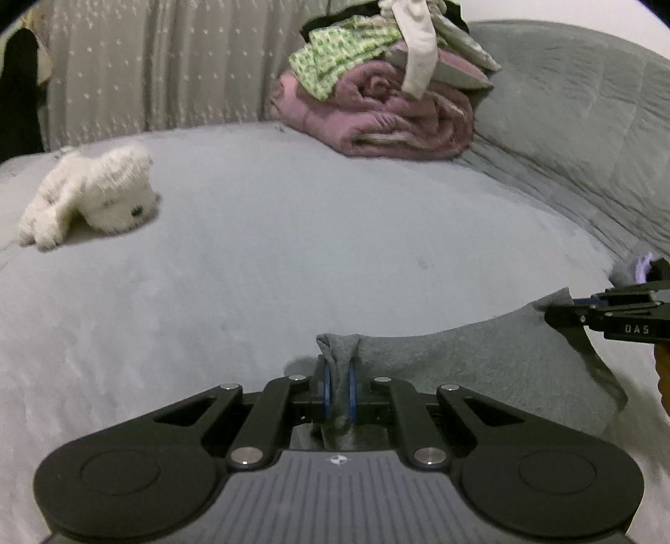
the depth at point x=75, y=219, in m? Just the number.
0.360

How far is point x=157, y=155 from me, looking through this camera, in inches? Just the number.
28.1

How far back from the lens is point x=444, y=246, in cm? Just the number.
43.6

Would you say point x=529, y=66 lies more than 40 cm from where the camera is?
Yes

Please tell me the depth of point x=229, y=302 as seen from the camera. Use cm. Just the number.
28.1

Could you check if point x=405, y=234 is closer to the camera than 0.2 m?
No

